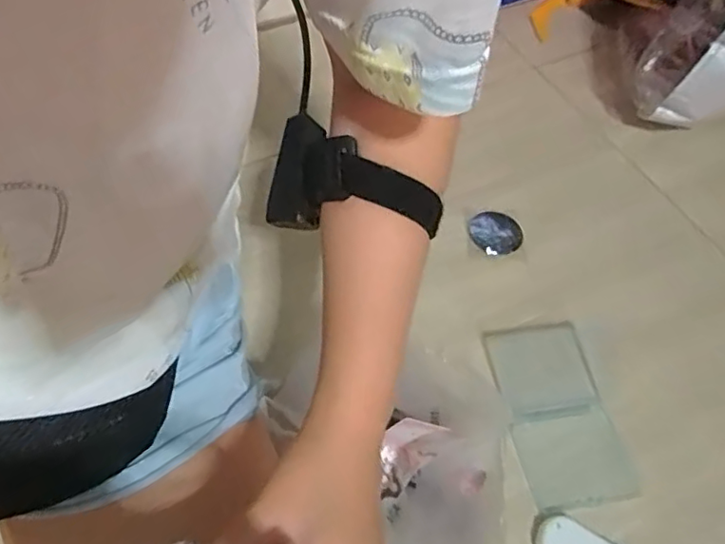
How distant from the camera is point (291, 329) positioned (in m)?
0.583

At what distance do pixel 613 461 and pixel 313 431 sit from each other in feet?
1.240

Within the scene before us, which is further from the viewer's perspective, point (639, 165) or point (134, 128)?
point (639, 165)

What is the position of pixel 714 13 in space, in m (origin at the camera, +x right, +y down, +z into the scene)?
(0.392, -0.293, 0.731)

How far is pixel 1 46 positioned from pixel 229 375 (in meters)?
0.304

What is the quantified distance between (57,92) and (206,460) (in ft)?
0.877

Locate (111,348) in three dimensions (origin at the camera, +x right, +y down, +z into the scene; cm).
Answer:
(-13.0, 4.0, 28.4)

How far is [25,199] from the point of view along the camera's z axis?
20.1 cm

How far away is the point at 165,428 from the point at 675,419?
1.581 ft

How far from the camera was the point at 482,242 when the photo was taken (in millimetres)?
664

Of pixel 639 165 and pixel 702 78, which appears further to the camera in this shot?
pixel 639 165

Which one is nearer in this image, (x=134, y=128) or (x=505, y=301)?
(x=134, y=128)

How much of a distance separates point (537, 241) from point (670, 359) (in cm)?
17.2

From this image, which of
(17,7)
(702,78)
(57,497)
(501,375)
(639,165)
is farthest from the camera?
(639,165)

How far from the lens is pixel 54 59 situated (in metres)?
0.160

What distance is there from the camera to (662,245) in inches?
28.06

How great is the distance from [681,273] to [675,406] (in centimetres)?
16.5

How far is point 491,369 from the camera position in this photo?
0.584m

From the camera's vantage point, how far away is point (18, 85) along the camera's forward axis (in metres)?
0.162

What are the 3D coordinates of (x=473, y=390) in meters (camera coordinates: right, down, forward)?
(0.100, 0.111, 0.568)

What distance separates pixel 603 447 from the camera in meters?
0.568

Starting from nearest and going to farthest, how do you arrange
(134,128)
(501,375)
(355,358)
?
(134,128)
(355,358)
(501,375)

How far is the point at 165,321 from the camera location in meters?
0.309
